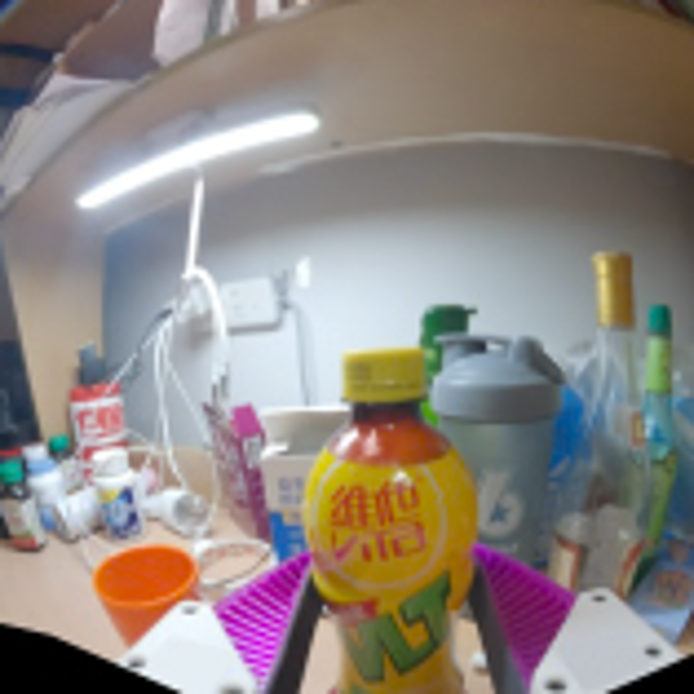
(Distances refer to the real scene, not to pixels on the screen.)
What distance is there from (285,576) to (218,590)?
255 mm

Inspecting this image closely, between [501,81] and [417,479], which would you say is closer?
[417,479]

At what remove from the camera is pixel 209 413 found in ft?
1.40

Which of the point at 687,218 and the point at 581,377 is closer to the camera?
the point at 581,377

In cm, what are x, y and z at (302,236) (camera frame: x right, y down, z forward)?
(-7.4, -18.0, 60.8)

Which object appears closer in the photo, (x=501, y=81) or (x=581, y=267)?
(x=501, y=81)

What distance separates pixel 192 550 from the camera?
1.244ft

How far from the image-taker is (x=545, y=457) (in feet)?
0.74

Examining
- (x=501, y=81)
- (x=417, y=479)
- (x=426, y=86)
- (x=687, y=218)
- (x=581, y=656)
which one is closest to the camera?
(x=581, y=656)

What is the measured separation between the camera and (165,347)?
69.3 cm

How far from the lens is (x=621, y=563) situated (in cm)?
18.1

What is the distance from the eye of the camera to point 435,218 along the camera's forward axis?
541 millimetres

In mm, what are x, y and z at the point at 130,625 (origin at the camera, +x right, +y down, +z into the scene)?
(-134, 151, 149)

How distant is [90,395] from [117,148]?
0.38 meters

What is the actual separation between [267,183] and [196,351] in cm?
32.2

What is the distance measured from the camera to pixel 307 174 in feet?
1.98

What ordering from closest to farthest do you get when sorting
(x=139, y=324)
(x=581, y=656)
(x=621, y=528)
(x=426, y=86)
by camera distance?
(x=581, y=656)
(x=621, y=528)
(x=426, y=86)
(x=139, y=324)

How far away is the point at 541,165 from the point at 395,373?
1.813 ft

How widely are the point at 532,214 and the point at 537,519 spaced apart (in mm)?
438

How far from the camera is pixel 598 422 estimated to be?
0.21 metres

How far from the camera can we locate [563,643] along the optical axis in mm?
58

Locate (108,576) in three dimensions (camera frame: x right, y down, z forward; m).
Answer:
(-0.170, 0.145, 0.186)

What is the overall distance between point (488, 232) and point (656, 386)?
34.4cm
